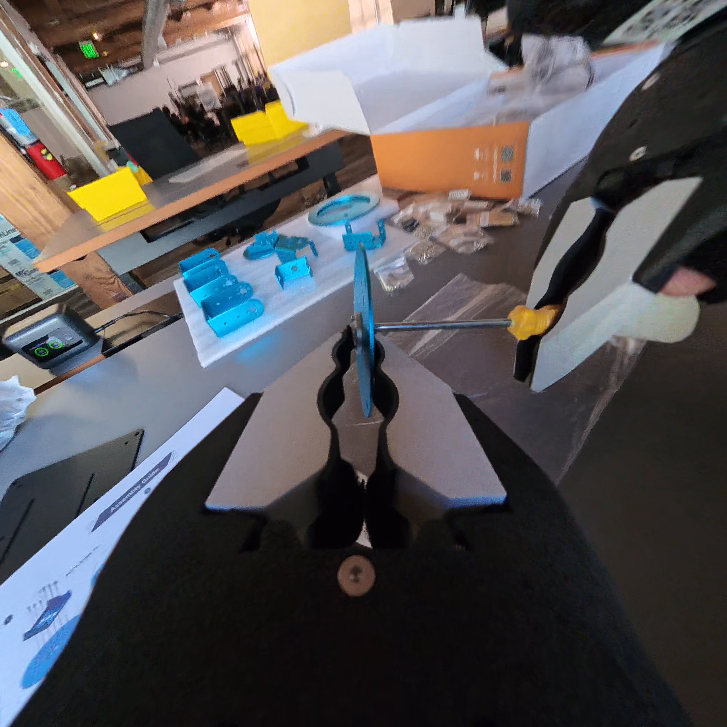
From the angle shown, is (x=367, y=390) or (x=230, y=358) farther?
(x=230, y=358)

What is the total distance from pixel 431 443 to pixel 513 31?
0.174 meters

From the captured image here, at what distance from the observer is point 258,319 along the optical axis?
1.218ft

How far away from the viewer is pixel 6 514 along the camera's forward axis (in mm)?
266

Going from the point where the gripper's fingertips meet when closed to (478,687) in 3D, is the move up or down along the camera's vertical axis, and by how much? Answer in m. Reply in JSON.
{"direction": "down", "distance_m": 0.056}

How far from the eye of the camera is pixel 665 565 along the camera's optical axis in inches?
5.54

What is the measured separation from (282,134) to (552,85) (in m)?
1.179

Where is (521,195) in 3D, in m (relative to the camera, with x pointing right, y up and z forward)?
(0.205, 0.218, 0.396)

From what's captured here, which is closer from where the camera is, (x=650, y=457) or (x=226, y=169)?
(x=650, y=457)

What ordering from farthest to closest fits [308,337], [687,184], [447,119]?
[447,119]
[308,337]
[687,184]

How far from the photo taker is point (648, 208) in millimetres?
126

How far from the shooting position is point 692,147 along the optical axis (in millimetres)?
117

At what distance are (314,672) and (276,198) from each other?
1348 millimetres

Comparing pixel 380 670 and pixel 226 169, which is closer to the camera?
pixel 380 670

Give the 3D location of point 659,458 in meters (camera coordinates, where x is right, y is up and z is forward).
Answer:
(0.164, -0.053, 0.169)

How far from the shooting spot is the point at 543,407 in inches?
8.13

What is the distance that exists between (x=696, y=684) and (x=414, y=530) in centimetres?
11.7

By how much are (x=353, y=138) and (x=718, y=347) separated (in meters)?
4.835

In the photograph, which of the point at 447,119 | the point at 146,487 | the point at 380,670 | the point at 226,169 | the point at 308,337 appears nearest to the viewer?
the point at 380,670

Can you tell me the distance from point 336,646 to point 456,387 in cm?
20.8

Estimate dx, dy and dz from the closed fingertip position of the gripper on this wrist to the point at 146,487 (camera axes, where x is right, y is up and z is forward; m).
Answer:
(-0.176, -0.115, 0.094)

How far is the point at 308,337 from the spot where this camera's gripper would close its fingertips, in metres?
0.184

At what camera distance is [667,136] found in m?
0.125

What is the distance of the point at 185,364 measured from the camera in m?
0.354

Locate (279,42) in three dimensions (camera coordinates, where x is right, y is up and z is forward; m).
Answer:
(-0.262, 1.001, 0.950)

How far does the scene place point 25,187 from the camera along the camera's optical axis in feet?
5.484

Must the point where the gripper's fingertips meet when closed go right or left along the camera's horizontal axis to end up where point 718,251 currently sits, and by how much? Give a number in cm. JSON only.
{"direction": "right", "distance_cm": 13.7}
